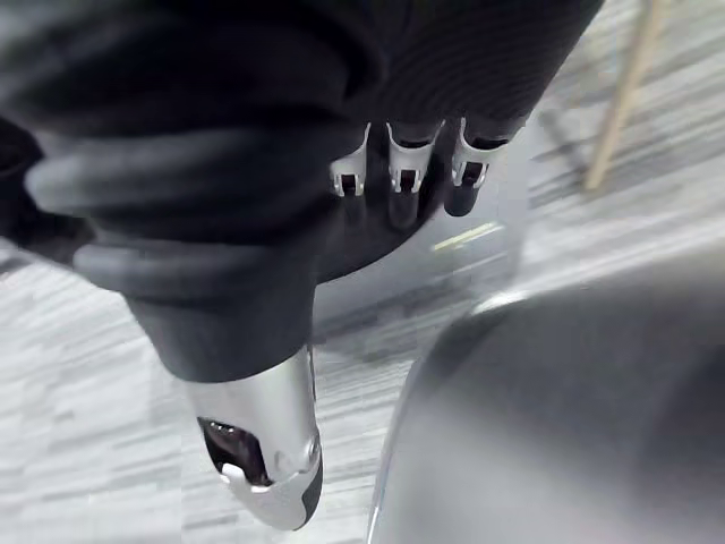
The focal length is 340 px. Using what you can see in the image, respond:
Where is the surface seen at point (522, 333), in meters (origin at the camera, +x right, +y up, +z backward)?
(0.107, -0.030, -0.214)

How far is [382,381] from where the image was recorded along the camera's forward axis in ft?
1.963

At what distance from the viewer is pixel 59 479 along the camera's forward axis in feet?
2.722

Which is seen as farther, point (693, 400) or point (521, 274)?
point (521, 274)

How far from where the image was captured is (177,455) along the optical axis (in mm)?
720

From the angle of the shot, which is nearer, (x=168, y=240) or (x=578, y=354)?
(x=168, y=240)

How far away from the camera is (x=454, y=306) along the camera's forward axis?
1.930 feet

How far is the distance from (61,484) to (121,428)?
0.737 feet

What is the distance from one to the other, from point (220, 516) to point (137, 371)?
407 mm

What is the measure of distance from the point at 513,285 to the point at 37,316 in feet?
4.455

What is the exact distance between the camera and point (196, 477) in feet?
2.251

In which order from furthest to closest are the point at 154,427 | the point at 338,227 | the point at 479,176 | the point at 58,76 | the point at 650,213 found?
the point at 154,427 → the point at 650,213 → the point at 479,176 → the point at 338,227 → the point at 58,76

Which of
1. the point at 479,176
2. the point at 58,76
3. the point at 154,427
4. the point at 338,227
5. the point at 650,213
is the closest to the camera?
the point at 58,76

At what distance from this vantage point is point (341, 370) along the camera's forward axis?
2.083 ft

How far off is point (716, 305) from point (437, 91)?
0.718 ft

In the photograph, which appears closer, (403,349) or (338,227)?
(338,227)

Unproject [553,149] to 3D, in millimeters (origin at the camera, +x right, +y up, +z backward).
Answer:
(352, 239, -599)

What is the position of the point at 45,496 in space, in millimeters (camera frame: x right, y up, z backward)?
(-758, -524, -831)

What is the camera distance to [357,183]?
144 millimetres

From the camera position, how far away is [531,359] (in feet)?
0.671

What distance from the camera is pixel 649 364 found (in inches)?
6.85

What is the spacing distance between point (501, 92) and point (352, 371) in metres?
0.593

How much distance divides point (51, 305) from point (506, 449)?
1348 mm
